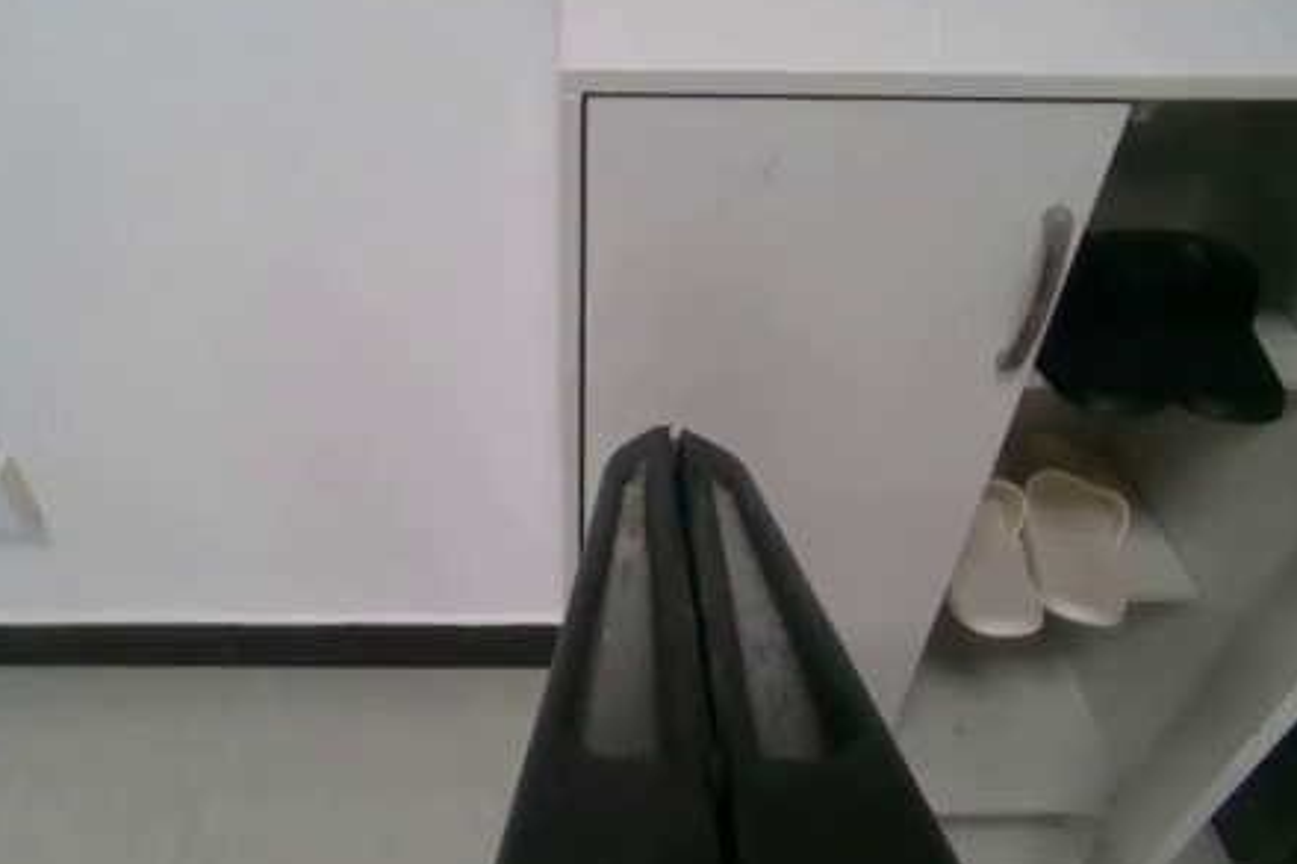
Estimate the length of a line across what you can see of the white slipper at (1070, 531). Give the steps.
True size ≈ 8.9 cm
Edge pixels: (1024, 529), (1122, 534)
Apparent size = √((1122 - 1024)² + (534 - 529)²) = 98 px
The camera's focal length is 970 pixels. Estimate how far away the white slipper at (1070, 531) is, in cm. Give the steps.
Distance from the camera = focal length · true size / apparent size = 970 · 8.9 / 98 = 88.1 cm
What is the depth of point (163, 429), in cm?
102.1
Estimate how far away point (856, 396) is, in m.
0.612
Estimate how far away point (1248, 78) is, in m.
0.478
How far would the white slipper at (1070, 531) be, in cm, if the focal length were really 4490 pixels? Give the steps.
Distance from the camera = focal length · true size / apparent size = 4490 · 8.9 / 98 = 407.8 cm
